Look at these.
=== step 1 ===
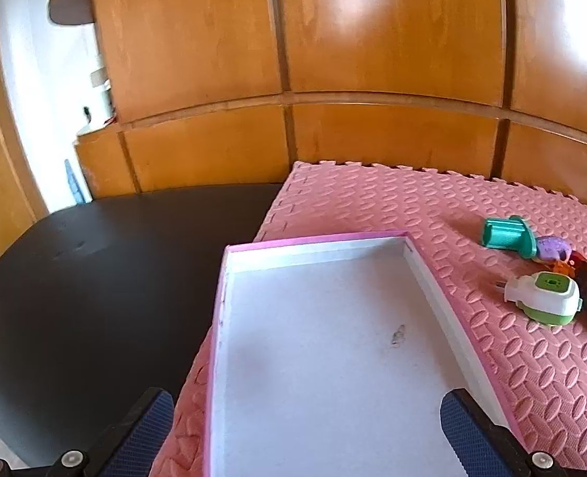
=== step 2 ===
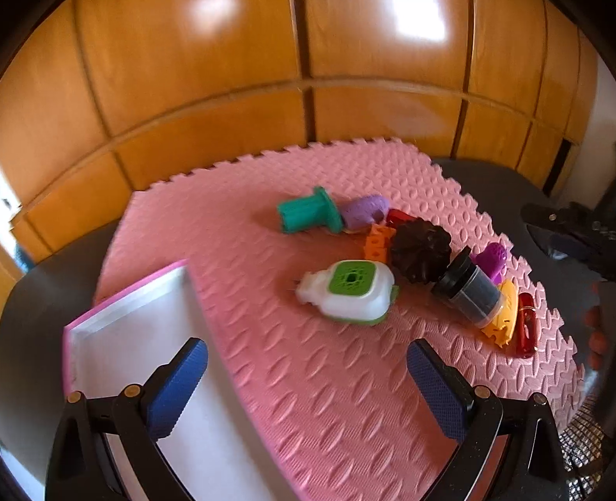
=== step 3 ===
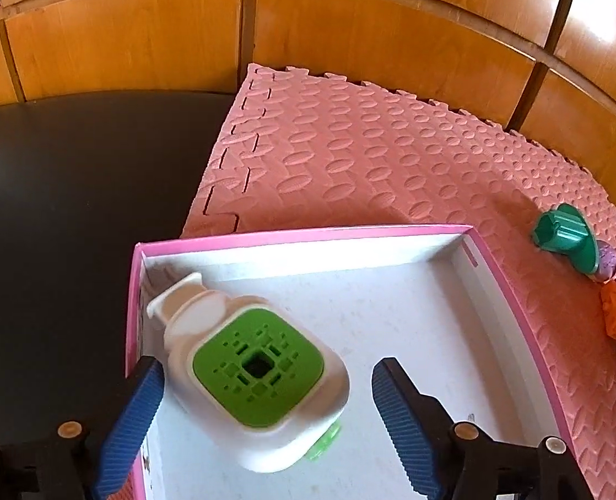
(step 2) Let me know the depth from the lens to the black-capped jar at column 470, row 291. The black-capped jar at column 470, row 291 sits about 0.173 meters away.
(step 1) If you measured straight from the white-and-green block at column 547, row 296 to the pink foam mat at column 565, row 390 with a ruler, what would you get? The distance is about 0.086 meters.
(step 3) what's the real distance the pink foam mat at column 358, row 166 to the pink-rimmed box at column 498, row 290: Best guess: 0.141 meters.
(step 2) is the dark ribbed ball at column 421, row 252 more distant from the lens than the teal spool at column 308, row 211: No.
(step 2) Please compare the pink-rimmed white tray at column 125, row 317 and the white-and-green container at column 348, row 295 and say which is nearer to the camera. The white-and-green container is in front.
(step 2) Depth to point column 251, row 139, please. Somewhere near 0.409 meters.
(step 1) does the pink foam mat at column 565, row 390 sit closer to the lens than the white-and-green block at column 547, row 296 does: Yes.
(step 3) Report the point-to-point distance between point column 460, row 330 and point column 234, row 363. It's about 0.135 meters.
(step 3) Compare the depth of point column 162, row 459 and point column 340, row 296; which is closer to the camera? It's point column 162, row 459.
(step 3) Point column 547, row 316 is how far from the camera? Its depth is about 0.204 meters.
